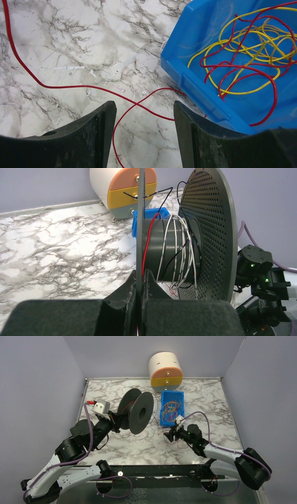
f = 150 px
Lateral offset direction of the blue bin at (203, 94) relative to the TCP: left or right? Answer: right
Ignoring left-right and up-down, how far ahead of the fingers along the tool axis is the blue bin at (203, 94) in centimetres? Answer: 2.4
